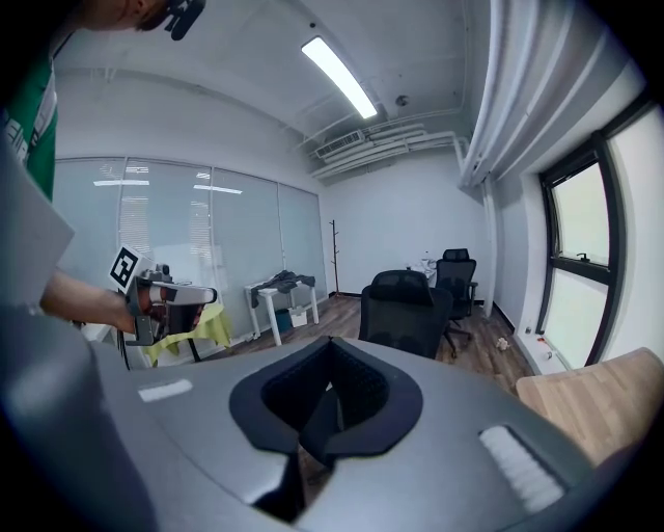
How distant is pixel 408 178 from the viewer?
8.076 ft

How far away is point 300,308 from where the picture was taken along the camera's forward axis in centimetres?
250.6

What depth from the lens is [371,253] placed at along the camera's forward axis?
2.96 metres

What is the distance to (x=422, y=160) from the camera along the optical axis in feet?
7.43

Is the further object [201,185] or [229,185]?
[229,185]

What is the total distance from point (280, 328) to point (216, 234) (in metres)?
1.57

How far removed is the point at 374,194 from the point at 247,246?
2414 millimetres

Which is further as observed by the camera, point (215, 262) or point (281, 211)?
point (281, 211)

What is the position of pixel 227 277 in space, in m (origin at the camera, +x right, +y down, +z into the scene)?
(-1.348, 0.239, 1.785)

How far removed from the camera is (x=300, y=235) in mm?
2852

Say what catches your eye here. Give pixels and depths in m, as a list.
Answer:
- chair (406, 311): 0.767 m

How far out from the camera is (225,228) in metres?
1.77

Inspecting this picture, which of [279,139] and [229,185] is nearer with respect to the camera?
[229,185]

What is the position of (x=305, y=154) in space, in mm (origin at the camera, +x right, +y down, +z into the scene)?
(-571, -2226, 2926)

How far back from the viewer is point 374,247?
2930 millimetres

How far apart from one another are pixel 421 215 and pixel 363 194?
47.12 inches

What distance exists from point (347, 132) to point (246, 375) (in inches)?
135.41

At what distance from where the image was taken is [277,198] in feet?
8.00
